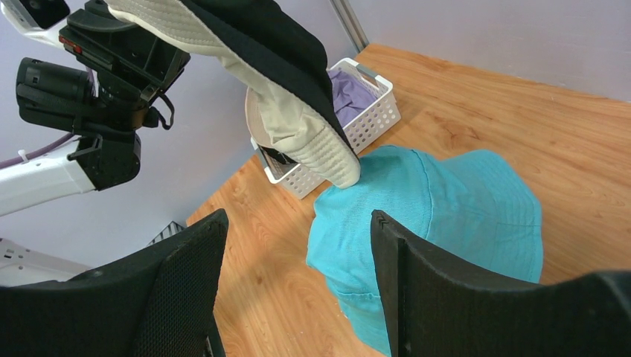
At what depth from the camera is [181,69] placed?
0.338 meters

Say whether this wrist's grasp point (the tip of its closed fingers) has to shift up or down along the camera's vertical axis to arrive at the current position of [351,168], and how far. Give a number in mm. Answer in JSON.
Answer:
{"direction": "up", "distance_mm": 26}

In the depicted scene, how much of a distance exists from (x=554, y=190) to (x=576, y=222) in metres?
0.051

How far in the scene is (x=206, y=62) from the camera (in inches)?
29.33

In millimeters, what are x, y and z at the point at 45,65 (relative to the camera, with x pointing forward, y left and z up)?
(338, 286, 119)

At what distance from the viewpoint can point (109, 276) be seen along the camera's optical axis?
0.073 meters

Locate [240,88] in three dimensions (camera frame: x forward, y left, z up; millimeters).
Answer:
(809, 182, 224)

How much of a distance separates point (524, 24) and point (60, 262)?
2.609 feet

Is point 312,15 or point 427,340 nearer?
point 427,340

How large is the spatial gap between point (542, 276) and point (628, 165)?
17.9 centimetres

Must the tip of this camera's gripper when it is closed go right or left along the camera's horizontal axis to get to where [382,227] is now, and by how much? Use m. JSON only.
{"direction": "right", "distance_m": 0.033}

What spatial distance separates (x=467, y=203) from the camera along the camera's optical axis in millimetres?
263

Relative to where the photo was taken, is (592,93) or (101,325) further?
(592,93)

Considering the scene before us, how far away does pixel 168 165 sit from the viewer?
816mm

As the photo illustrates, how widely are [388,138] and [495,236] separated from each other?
38.3 centimetres

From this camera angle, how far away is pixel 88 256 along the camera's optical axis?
32.79 inches

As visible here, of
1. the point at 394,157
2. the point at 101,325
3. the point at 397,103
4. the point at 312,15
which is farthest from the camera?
the point at 312,15

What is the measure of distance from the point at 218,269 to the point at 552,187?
468 mm

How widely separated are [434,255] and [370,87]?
0.645m

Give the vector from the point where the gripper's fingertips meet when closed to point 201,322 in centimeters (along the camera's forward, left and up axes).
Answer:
(-3.8, 3.3, -3.1)

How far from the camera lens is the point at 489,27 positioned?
52.2 centimetres

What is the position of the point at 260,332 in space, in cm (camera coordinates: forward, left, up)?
(53.9, 8.8, -26.4)

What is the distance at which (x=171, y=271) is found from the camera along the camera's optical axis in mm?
87

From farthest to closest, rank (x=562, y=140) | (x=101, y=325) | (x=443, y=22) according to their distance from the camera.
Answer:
(x=443, y=22), (x=562, y=140), (x=101, y=325)

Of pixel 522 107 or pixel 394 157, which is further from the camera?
pixel 522 107

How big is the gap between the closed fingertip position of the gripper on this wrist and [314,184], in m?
0.511

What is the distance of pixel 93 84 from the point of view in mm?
360
